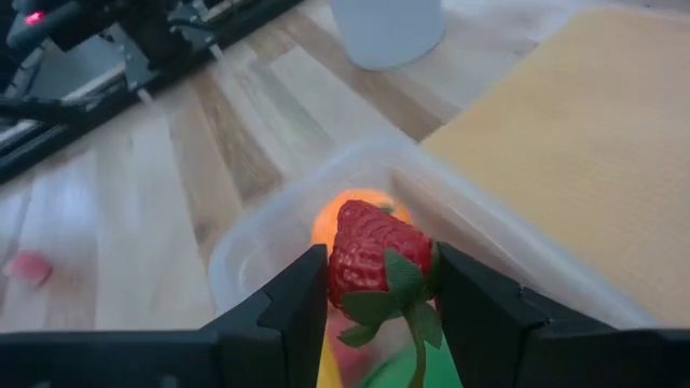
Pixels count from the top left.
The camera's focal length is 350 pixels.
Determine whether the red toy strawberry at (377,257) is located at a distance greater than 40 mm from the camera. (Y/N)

Y.

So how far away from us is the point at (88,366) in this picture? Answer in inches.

The point at (88,366) sits about 1.4 in away.

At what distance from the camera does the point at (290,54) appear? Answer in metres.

Approximately 0.399 m.

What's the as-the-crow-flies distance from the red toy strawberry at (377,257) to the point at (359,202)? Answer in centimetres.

About 2.6 cm, straight-line.

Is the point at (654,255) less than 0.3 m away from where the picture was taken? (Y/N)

Y.

